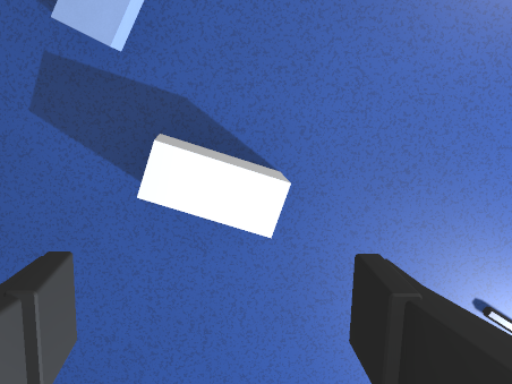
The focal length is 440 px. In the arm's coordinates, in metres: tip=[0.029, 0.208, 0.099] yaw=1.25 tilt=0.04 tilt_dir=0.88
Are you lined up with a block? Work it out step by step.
Block: at (213, 186)
Where the gripper would land: (206, 198)
Offset right in the image ≈ 0.003 m
Offset up in the image ≈ 0.005 m
Image right, in the arm's axes = (cos(yaw), sin(yaw)) = (cos(1.25), sin(1.25)) = (0.315, 0.949)
Image up, in the arm's axes = (-sin(yaw), cos(yaw)) = (-0.949, 0.315)
Move = offset right × image right + offset up × image up = 0.003 × (0.315, 0.949) + 0.005 × (-0.949, 0.315) = (-0.004, 0.004) m
Target = tip + move = (0.029, 0.208) + (-0.004, 0.004) = (0.025, 0.212) m
Length of the move = √((-0.004)² + 0.004²) = 0.006 m
Lined up (within 0.02 m)? 0.006 < 0.02, so yes
